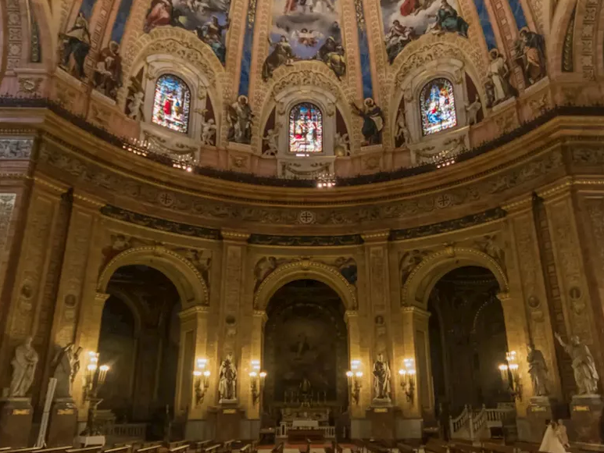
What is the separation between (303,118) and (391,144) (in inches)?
158

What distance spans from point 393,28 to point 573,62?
7.39 metres

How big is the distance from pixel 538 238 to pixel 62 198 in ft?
48.6

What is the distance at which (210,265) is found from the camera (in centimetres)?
1949

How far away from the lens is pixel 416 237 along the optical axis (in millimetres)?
19602

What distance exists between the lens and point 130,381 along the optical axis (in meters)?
22.1

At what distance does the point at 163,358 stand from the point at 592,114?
18614mm

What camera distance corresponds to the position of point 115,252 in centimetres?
1767

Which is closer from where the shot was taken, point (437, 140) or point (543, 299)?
point (543, 299)

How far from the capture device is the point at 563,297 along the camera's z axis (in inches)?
602

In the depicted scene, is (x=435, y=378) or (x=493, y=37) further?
(x=435, y=378)

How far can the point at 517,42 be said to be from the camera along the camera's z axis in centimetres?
1832

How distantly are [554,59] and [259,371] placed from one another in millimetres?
14665

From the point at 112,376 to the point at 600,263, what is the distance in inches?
717

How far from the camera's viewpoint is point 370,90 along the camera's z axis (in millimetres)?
22032

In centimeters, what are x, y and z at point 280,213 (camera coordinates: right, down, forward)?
(-83, -52, 2086)

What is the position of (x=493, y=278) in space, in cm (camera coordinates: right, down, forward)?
(842, 227, 2332)

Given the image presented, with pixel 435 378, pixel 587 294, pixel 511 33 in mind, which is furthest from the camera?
pixel 435 378

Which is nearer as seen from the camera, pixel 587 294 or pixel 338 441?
pixel 587 294

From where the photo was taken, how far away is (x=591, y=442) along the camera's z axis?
1328 centimetres

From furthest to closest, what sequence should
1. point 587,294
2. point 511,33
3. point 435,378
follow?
point 435,378
point 511,33
point 587,294

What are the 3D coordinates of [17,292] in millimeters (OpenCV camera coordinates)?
(-7744, 1787, 14494)

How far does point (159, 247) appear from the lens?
1866 centimetres
